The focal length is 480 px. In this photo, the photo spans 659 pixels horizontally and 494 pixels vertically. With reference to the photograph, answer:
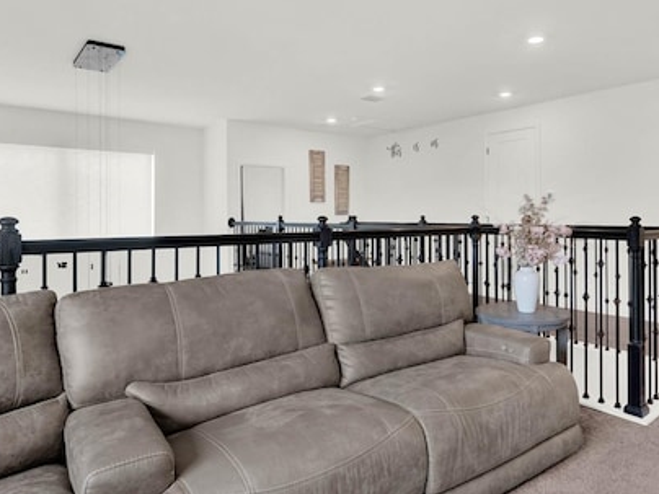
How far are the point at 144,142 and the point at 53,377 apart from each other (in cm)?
669

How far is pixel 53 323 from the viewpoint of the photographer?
6.28 feet

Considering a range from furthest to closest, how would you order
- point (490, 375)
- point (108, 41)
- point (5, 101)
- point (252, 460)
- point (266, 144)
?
1. point (266, 144)
2. point (5, 101)
3. point (108, 41)
4. point (490, 375)
5. point (252, 460)

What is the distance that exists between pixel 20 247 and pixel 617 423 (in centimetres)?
315

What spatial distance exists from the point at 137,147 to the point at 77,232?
4.97 feet

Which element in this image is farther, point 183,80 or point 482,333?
point 183,80

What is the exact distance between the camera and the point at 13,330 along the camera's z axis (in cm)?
180

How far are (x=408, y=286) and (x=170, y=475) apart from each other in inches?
59.5

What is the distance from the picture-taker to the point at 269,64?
16.2 feet

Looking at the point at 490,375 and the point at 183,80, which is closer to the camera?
the point at 490,375

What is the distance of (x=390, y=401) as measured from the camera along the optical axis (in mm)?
2039

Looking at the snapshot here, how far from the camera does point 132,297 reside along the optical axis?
2027 mm

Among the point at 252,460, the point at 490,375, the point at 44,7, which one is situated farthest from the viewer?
the point at 44,7

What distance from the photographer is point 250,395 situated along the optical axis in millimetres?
2062

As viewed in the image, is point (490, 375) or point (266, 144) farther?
point (266, 144)

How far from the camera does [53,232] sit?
292 inches

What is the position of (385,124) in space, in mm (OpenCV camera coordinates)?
(986, -2095, 7975)

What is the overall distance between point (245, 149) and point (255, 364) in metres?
6.19

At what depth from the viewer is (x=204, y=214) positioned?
857 cm

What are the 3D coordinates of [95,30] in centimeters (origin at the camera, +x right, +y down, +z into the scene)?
(-188, -179, 413)

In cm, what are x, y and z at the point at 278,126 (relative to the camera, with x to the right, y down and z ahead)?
(-83, -207, 823)

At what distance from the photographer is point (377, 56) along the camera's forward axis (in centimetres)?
458

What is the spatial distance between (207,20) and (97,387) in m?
3.05
